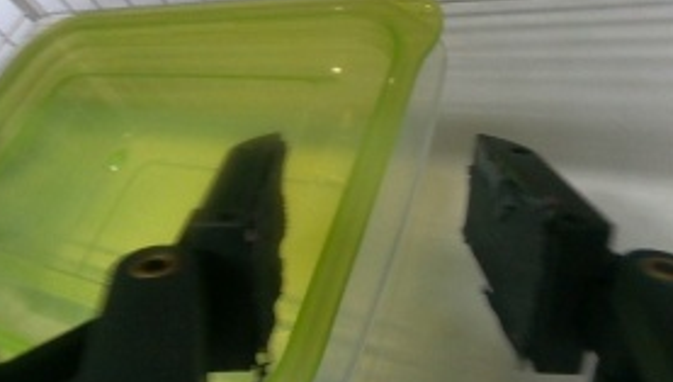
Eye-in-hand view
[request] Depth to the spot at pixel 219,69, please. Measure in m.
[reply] 0.176 m
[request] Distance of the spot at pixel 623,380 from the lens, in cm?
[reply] 6.8 cm
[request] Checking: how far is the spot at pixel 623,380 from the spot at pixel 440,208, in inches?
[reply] 3.4 in
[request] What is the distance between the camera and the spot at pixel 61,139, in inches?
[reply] 7.3 in
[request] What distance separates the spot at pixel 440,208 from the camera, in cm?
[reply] 15.2 cm
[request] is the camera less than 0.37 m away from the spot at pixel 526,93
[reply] yes
